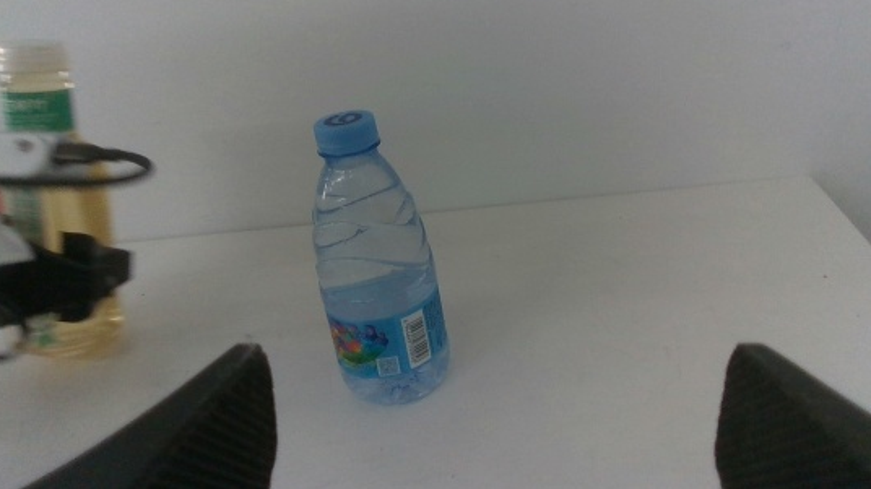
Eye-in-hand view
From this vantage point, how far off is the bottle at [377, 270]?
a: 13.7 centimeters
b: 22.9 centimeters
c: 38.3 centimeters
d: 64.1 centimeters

c

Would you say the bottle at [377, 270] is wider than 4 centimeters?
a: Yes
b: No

a

